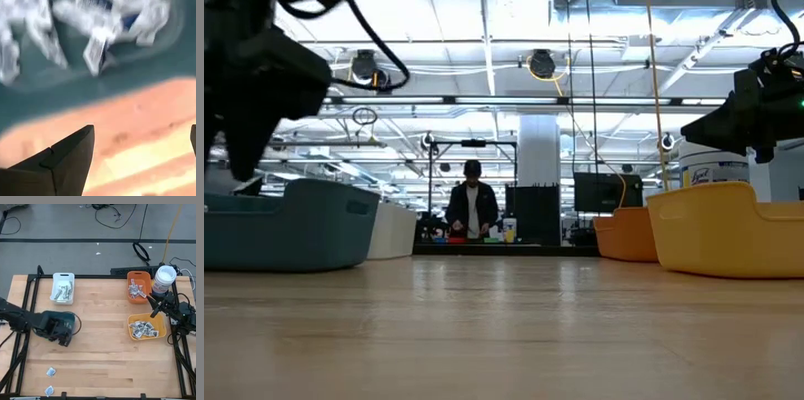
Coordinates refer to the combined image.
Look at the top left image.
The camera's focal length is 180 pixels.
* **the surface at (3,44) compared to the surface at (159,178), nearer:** the surface at (3,44)
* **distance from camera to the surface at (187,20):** 14.1 centimeters
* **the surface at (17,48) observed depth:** 16.7 centimeters
